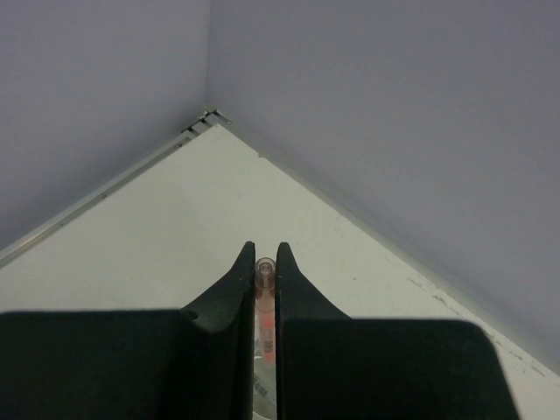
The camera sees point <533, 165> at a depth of 13.1 inches.
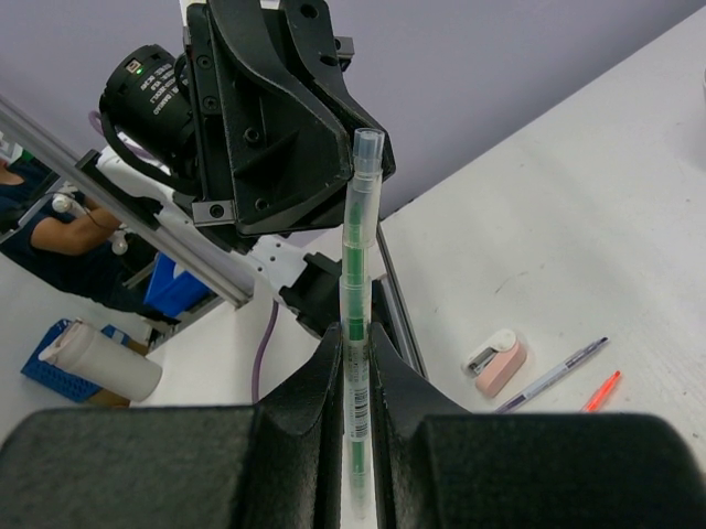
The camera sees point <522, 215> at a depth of 21.9 inches.
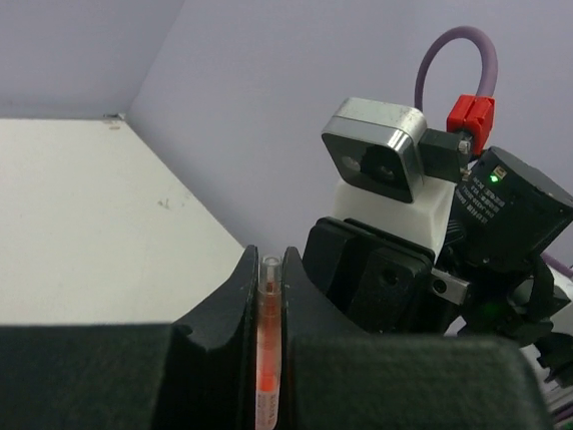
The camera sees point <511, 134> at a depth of 24.2 inches.
